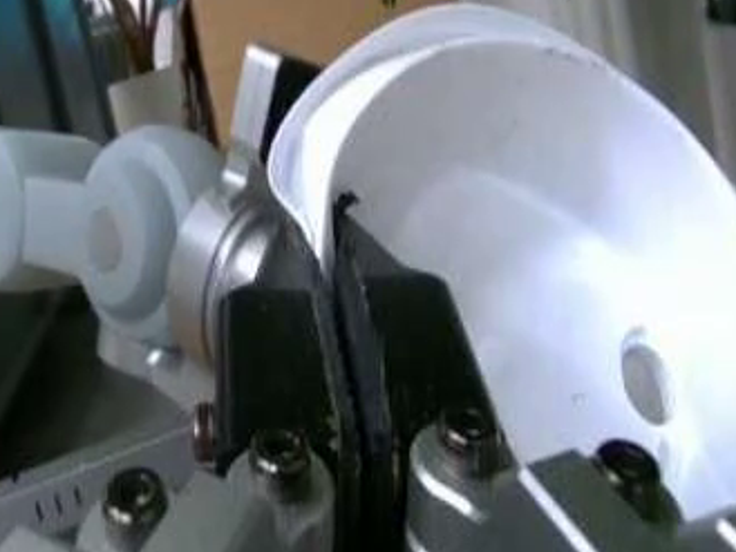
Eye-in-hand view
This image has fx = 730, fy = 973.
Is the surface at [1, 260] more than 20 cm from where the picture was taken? yes
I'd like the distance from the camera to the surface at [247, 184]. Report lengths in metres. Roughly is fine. 0.36 m, roughly.
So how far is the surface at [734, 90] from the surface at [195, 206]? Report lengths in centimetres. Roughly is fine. Around 32 cm.
